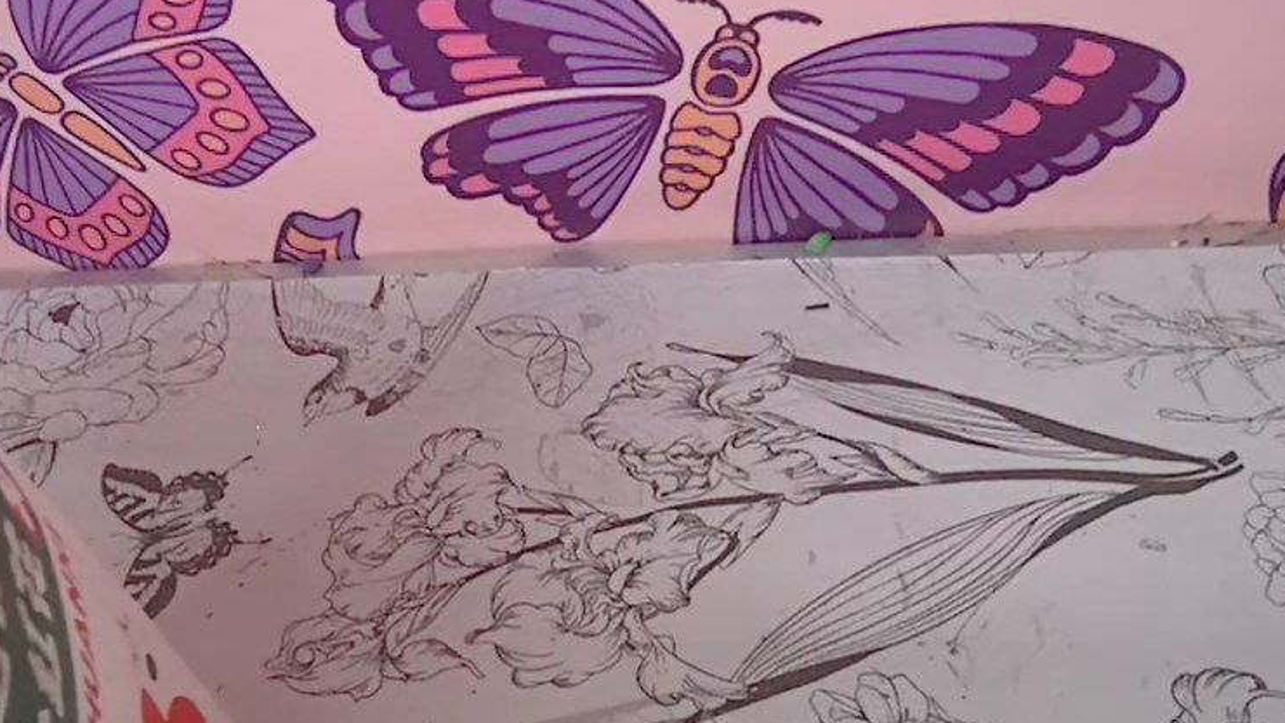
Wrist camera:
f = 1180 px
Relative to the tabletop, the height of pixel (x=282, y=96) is 2.8 in.
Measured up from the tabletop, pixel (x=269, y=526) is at 0.0 in.
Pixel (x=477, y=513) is 0.0 in above the tabletop.
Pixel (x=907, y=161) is 0.8 in above the tabletop.
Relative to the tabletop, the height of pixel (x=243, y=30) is 4.1 in.
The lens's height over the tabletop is 14.2 in.
